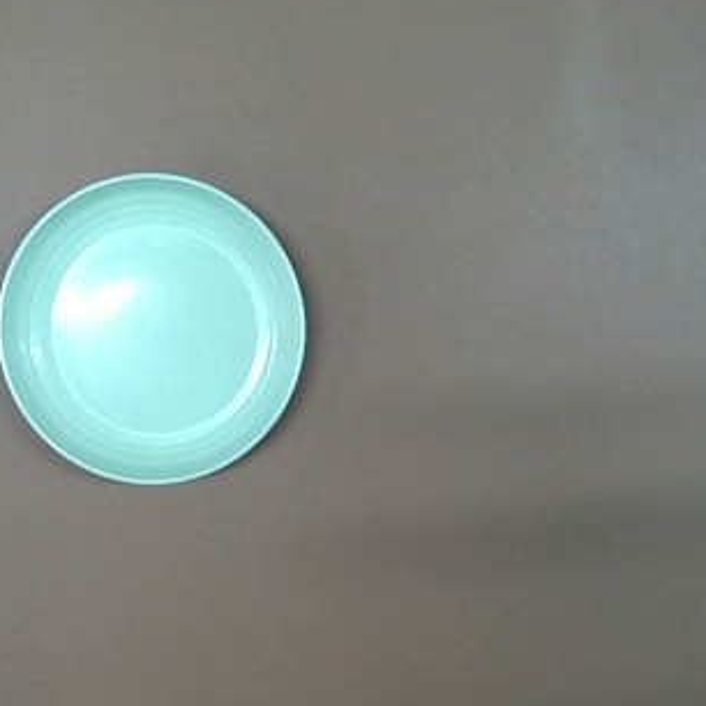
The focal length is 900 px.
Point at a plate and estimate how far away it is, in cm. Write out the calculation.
Position in the image: (151, 298)
Opposite edges: (151, 174), (151, 483)
Span in pixels = 483 − 174 = 309 px
Physical span ≈ 20.0 cm
Depth = focal length × physical span ÷ span in pixels = 900 × 20.0 ÷ 309 = 58.3 cm
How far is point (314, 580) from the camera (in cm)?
62.9
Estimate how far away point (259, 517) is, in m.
0.623
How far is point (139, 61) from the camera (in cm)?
58.0
